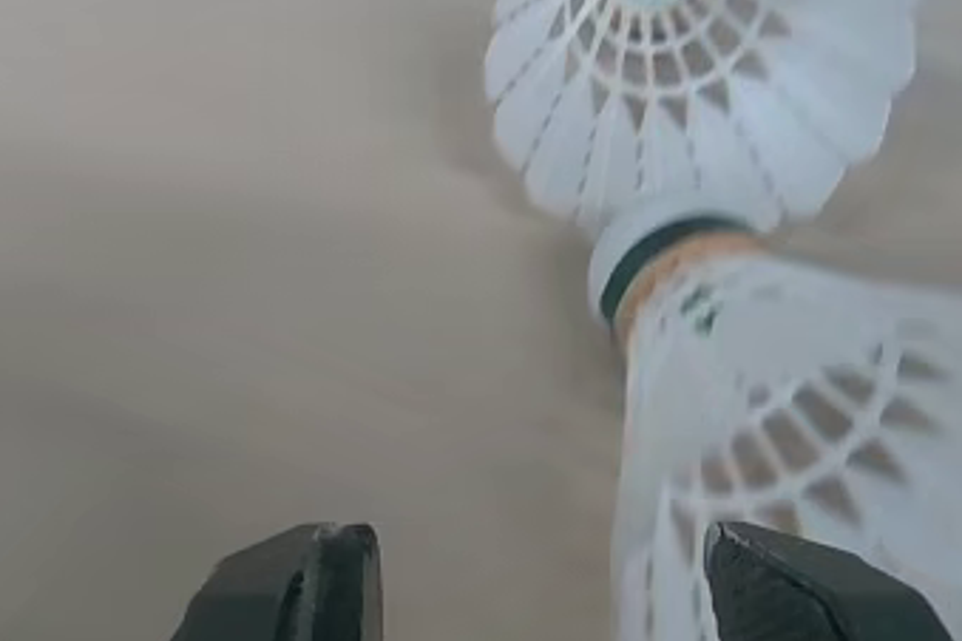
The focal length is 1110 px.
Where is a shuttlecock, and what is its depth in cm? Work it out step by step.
Location: (702, 15)
Edge pixels: (496, 33), (913, 19)
Apparent span = √((913 - 496)² + (33 - 19)²) = 417 px
Real span ≈ 6.6 cm
Distance = focal length · real span / apparent span = 1110 · 6.6 / 417 = 17.6 cm
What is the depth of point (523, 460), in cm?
14.9
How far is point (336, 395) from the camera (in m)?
0.153
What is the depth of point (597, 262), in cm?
16.4
